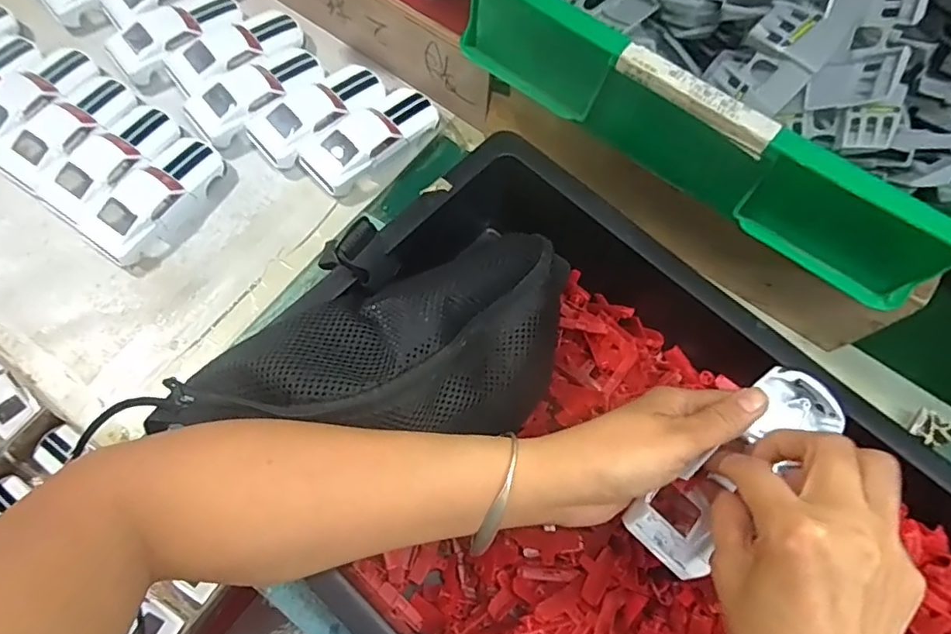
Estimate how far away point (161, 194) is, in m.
0.46
